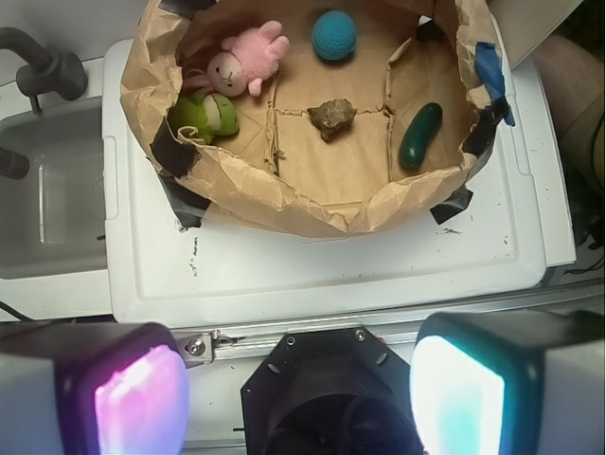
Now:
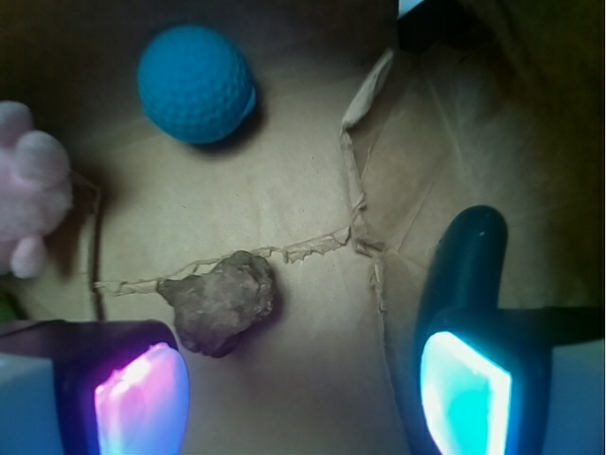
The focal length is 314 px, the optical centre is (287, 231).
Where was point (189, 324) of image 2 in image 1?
[328, 113]
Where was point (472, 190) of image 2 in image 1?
[434, 100]
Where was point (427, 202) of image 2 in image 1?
[415, 101]
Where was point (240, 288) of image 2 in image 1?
[346, 106]
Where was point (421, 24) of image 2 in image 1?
[426, 30]
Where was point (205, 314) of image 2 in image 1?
[334, 112]
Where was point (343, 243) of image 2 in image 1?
[379, 110]
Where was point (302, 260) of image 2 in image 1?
[362, 114]
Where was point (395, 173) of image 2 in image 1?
[404, 88]
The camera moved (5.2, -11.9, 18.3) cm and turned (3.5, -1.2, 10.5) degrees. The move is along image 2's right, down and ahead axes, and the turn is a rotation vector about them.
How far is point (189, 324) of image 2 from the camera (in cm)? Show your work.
Same point in image 1: (328, 113)
Lens distortion: small
Without the rotation = (328, 113) rotated by (-3.5, 1.2, -10.5) degrees = (314, 128)
Disparity in y = 128 - 324 = -196 px
Pixels from centre = 128 - 231 = -103 px
Depth = (focal length * move down - pixels from centre * move ahead) / disparity = (314 * (-11.9) - (-103) * 18.3) / (-196) = (-3736.6 - (-1884.9)) / (-196) = -1851.7 / (-196) = 9.4 cm
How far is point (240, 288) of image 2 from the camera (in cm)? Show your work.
Same point in image 1: (346, 106)
Lens distortion: small
Without the rotation = (346, 106) rotated by (-3.5, 1.2, -10.5) degrees = (330, 118)
Disparity in y = 118 - 288 = -170 px
Pixels from centre = 118 - 231 = -113 px
Depth = (focal length * move down - pixels from centre * move ahead) / disparity = (314 * (-11.9) - (-113) * 18.3) / (-170) = (-3736.6 - (-2067.9)) / (-170) = -1668.7 / (-170) = 9.8 cm
